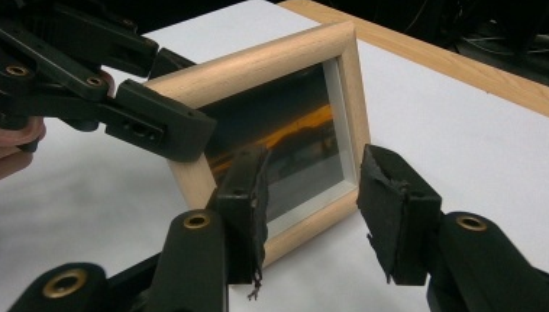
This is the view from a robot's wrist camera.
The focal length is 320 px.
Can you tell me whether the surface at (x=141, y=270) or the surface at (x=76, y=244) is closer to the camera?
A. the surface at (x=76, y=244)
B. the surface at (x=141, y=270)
B.
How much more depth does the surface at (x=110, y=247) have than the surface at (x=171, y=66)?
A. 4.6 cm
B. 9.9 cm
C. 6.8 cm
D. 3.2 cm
A.
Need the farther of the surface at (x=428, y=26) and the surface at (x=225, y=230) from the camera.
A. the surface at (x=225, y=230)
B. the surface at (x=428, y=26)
B.
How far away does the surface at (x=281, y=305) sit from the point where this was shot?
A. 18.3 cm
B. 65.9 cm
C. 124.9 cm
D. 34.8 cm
A.
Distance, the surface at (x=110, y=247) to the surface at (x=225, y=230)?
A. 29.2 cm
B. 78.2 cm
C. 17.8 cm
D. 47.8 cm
C.
